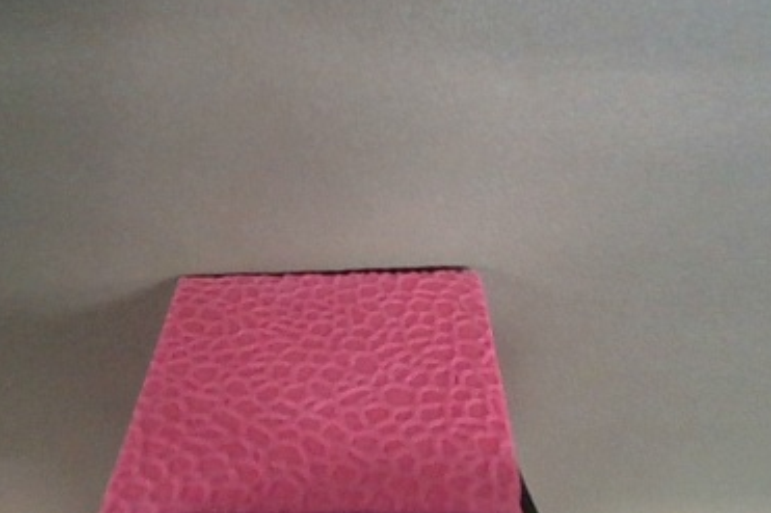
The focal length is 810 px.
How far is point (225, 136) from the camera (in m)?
0.151
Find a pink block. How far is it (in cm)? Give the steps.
Location: (310, 501)
Opposite edges: (115, 471), (516, 471)
Size in the image = 516 − 115 = 401 px
Actual size ≈ 5.9 cm
Depth = focal length × actual size ÷ size in the image = 810 × 5.9 ÷ 401 = 11.9 cm
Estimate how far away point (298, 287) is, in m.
0.159
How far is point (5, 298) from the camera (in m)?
0.163
